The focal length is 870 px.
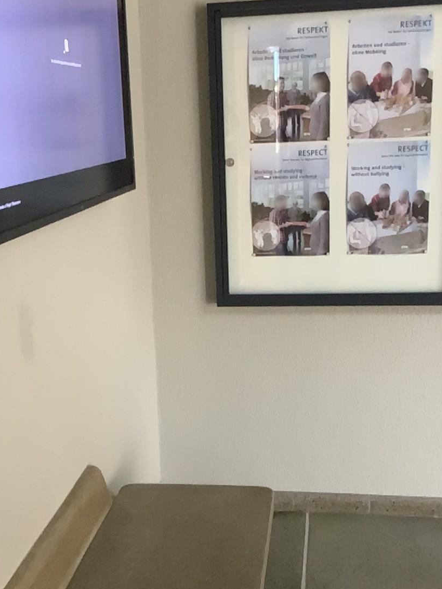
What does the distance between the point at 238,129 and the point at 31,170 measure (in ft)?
4.99

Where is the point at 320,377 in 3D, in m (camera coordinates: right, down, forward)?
(0.39, 0.33, 3.46)

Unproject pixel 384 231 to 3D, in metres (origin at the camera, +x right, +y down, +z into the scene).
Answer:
(0.62, -0.24, 3.30)

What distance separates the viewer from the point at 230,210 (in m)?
3.34

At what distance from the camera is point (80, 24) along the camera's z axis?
87.8 inches

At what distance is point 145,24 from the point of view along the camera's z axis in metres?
3.27

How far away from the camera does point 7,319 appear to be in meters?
1.97

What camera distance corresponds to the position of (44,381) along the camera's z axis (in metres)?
2.21

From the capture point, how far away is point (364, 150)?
325 centimetres

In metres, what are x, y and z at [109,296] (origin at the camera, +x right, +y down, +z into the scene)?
(-0.37, 0.00, 2.82)

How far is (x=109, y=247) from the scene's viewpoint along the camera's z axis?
282 cm

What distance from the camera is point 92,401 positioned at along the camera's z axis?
8.63 feet

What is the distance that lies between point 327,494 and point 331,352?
1.97ft

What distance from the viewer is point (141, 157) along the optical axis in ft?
11.1

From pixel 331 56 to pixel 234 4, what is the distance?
40 cm

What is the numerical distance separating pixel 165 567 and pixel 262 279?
56.0 inches
